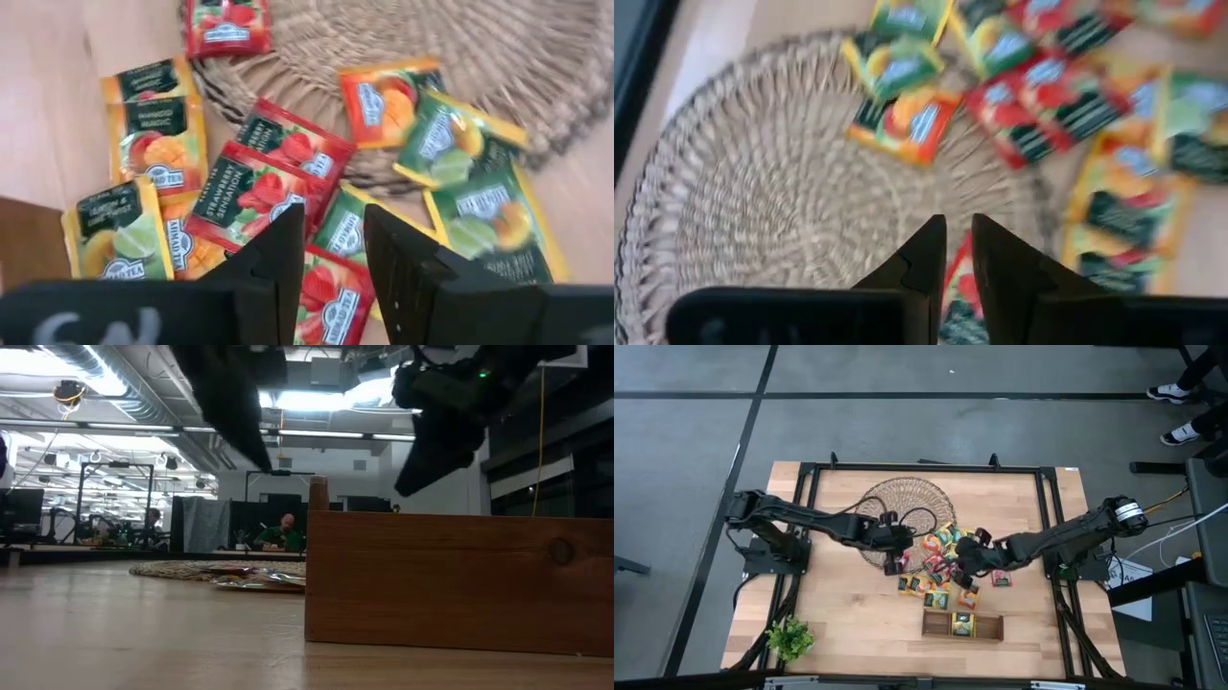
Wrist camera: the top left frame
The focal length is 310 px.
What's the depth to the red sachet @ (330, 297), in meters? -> The camera is 0.191 m from the red sachet @ (330, 297).
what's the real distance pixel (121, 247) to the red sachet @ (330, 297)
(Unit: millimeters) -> Roughly 135 mm in a straight line.
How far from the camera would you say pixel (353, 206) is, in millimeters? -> Estimated at 210 mm.
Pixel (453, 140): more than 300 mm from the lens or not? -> no
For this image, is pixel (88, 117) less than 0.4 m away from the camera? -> yes
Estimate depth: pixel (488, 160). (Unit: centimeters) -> 21.6 cm, roughly.
